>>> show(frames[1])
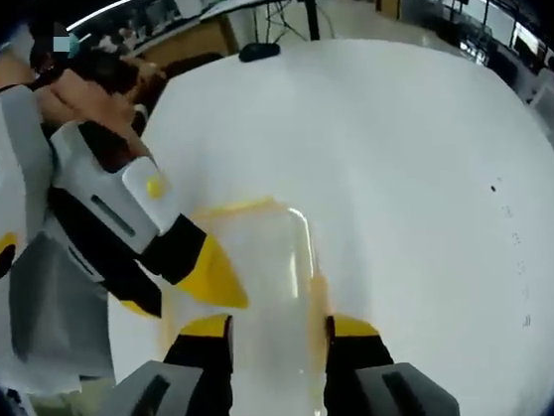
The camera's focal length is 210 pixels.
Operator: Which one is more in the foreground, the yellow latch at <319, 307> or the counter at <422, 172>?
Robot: the yellow latch
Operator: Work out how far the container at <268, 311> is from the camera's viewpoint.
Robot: 187 millimetres
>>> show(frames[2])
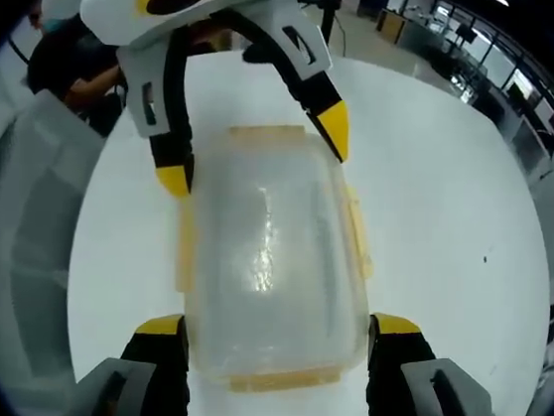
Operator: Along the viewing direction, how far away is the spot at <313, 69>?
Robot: 103 millimetres
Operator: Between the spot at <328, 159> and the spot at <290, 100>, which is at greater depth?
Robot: the spot at <290, 100>
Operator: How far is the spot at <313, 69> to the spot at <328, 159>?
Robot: 92 millimetres
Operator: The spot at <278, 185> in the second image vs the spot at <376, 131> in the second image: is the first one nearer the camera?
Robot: yes
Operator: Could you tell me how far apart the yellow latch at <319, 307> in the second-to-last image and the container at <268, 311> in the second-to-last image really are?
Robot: 49 millimetres
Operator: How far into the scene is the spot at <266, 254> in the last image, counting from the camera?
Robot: 148 millimetres
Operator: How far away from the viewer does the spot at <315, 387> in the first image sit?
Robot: 144 millimetres
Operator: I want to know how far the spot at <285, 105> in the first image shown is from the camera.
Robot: 307 millimetres
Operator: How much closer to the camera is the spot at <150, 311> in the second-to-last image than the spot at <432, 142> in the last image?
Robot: 169 millimetres
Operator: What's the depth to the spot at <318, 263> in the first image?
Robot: 199 millimetres
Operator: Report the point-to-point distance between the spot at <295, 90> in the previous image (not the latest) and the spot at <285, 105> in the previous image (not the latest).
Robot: 46 millimetres
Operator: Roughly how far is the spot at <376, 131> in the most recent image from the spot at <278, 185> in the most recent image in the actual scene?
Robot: 211 millimetres
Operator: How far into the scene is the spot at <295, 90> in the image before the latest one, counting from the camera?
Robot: 322 millimetres
